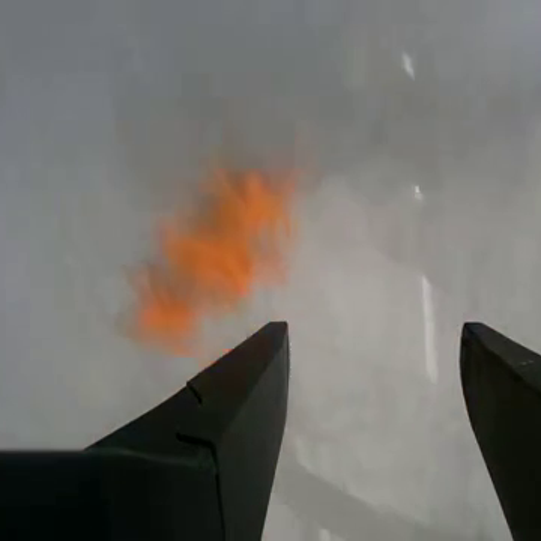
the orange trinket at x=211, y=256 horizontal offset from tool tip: left by 2 inches
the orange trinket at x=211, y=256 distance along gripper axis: 2 inches
